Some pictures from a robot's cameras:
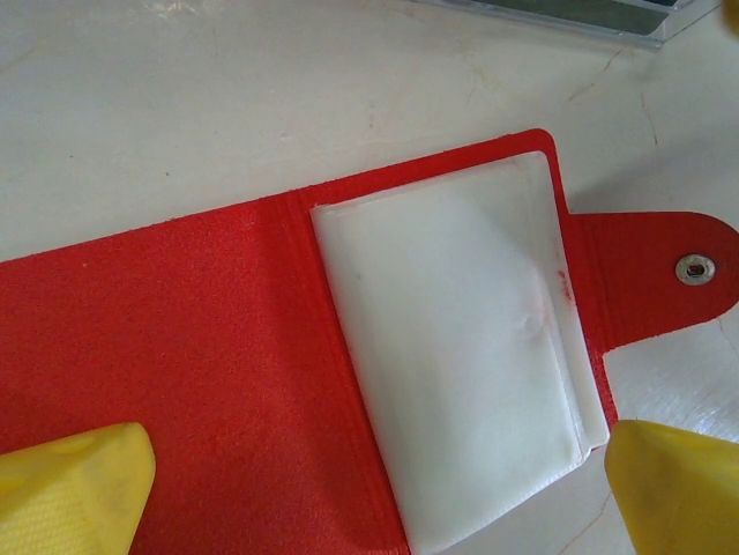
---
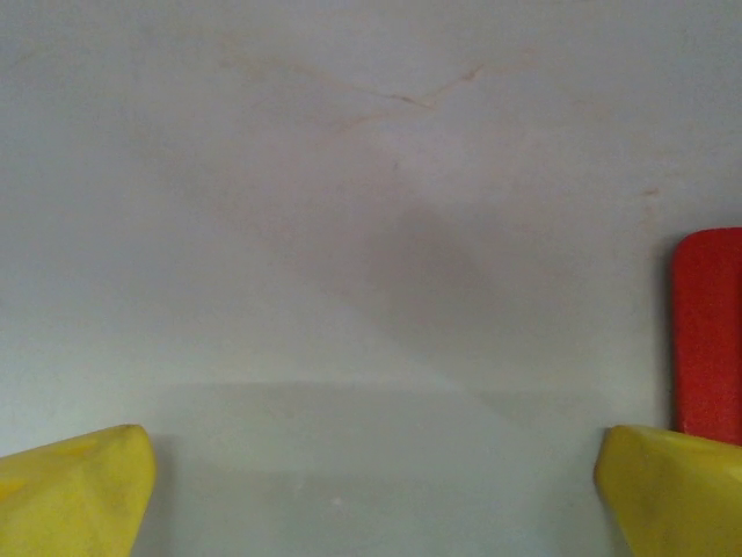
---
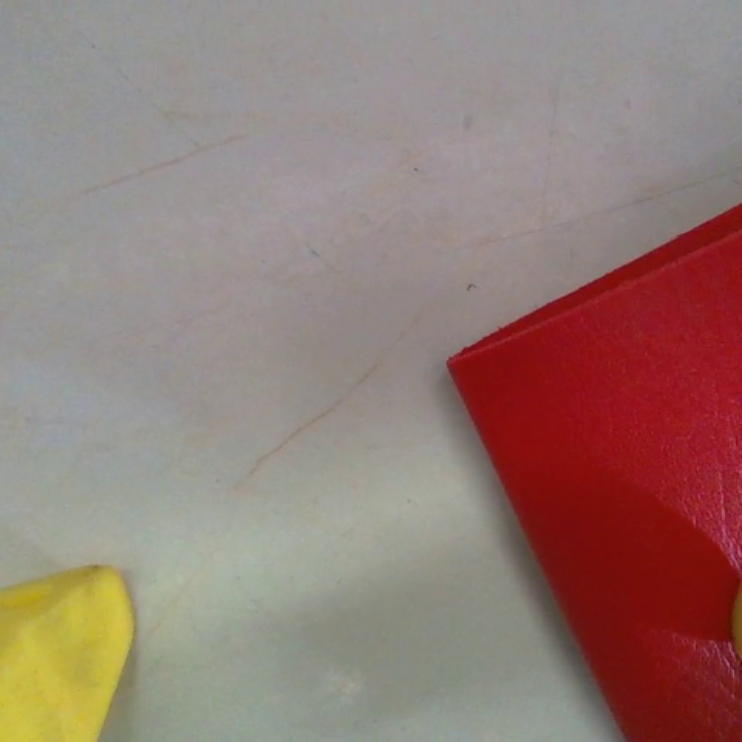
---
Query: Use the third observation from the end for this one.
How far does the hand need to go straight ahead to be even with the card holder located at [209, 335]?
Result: 0.8 in.
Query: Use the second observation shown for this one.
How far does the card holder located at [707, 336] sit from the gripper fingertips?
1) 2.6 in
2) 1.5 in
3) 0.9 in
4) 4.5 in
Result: 1)
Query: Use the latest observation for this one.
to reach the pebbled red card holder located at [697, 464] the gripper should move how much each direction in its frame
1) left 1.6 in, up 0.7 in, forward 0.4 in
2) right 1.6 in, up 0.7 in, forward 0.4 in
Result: 2)
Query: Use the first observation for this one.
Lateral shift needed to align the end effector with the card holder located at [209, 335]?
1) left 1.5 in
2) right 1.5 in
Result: 1)
